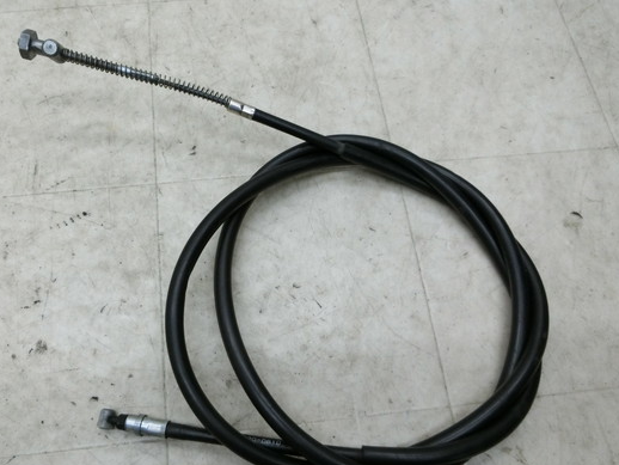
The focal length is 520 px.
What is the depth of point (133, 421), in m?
0.258
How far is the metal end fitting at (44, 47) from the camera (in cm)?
30.4
